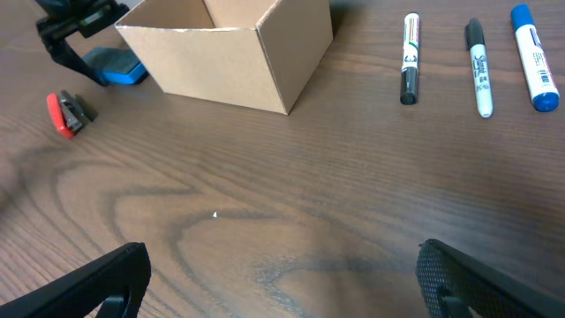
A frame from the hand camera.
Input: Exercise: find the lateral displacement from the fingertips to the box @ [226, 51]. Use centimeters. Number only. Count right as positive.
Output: -4.8
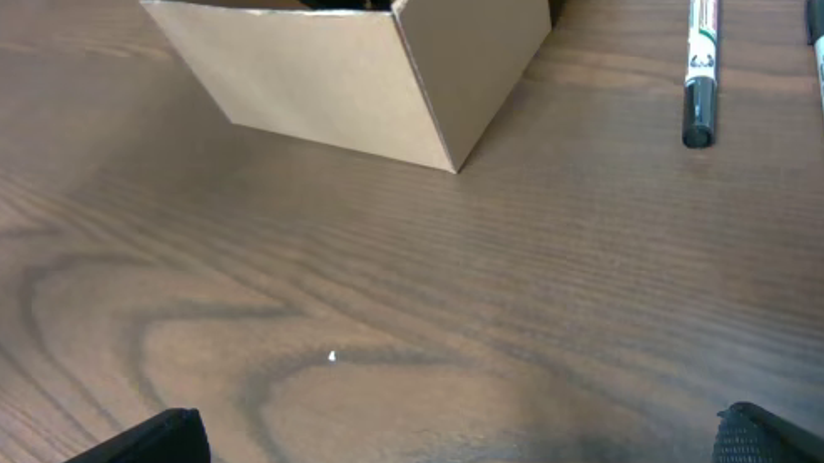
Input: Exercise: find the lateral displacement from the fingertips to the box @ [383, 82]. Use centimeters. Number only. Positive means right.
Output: -3.5
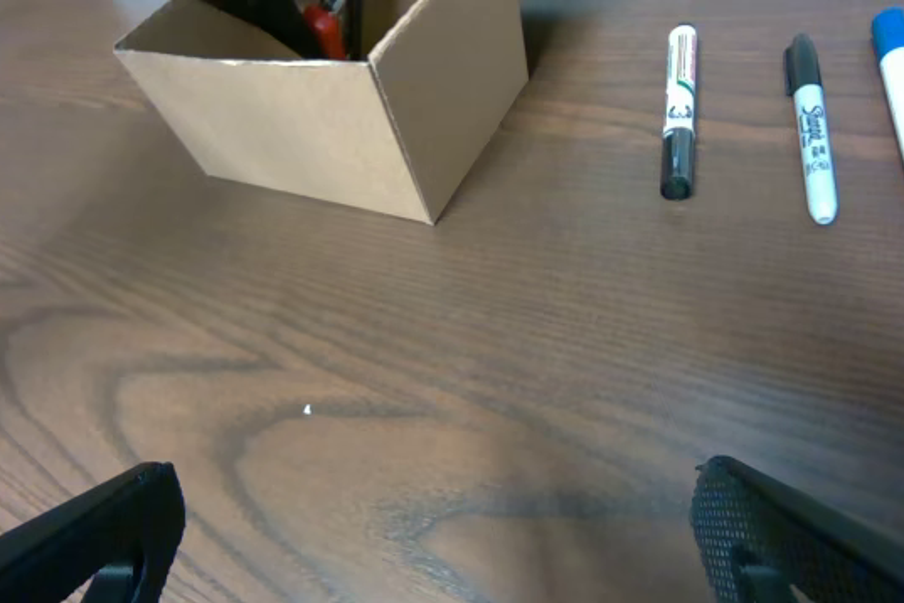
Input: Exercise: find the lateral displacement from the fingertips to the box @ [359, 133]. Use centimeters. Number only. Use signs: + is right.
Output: -3.5
